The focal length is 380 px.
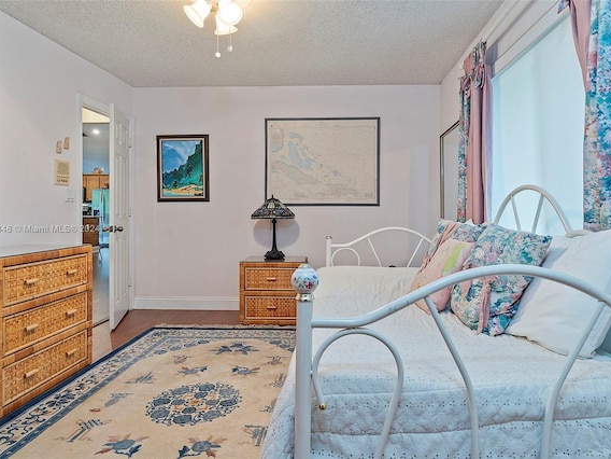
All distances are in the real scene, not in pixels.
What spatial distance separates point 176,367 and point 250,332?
83 cm

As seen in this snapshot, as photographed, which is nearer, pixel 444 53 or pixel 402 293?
pixel 402 293

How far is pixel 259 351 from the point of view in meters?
2.75

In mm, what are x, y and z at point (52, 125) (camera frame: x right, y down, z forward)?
(-1940, -795, 2922)

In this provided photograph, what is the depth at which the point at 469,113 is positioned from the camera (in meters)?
2.69

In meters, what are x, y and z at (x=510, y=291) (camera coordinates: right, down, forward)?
(0.75, 0.23, 1.39)

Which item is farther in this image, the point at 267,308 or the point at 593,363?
the point at 267,308

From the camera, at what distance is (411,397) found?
91 centimetres

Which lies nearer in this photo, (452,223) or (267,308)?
(452,223)

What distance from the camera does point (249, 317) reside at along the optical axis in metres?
3.47

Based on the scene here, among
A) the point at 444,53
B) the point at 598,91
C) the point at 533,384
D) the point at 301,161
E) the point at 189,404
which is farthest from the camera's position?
the point at 301,161

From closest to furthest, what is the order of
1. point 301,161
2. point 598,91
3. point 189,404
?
1. point 598,91
2. point 189,404
3. point 301,161

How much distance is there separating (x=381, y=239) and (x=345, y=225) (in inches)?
15.5

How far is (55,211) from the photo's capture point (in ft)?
9.71

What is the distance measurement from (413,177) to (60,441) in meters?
3.45

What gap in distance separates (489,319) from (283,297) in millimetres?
2275

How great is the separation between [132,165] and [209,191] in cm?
85

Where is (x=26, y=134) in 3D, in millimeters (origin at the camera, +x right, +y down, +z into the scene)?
(-1961, -669, 2679)

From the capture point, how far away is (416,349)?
3.74 ft

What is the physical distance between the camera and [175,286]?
4.06 meters

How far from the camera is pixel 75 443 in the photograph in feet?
5.44

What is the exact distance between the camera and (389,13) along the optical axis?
2.48 metres

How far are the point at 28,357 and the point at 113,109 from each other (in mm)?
2193
